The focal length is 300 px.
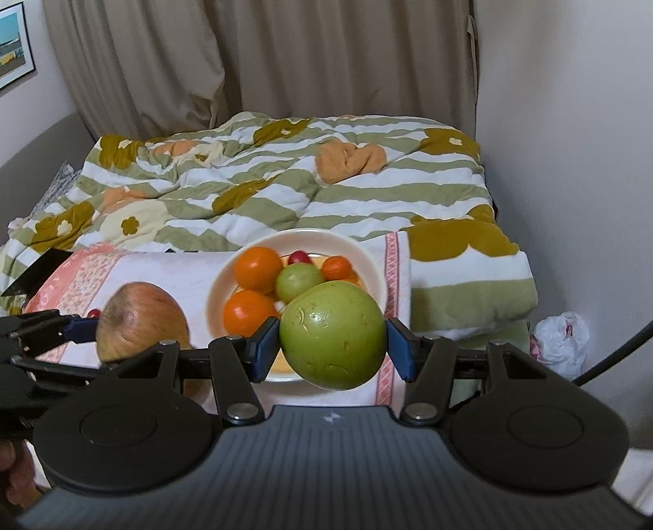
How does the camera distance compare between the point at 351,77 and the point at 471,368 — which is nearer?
the point at 471,368

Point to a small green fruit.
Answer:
[297, 279]

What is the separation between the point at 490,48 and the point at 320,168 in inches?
31.15

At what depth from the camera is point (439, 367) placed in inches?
3.02

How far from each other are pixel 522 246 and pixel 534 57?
579mm

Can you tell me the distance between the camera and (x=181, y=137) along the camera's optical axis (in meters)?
1.311

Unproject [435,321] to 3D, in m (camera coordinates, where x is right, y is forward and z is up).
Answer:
(0.172, 0.469, -0.117)

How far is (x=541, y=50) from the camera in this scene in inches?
20.10

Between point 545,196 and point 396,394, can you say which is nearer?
point 396,394

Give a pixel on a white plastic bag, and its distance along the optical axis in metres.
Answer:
(561, 338), 0.498 metres

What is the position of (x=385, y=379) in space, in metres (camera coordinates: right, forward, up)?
(0.051, 0.263, -0.120)

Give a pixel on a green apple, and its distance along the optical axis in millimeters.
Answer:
(333, 334), 118 millimeters

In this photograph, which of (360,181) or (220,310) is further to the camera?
(360,181)

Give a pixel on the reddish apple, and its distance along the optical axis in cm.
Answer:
(139, 318), 14.9 cm

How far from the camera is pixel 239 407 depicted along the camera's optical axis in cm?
6.0

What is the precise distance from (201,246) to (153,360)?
642 mm

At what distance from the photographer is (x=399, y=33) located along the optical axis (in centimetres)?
104.2

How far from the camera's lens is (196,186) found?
0.934 m

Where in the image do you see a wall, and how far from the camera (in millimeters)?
[571,142], 500 millimeters

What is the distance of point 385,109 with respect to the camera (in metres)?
1.326

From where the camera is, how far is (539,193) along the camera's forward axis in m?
0.692

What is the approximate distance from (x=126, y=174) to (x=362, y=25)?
1.159 meters
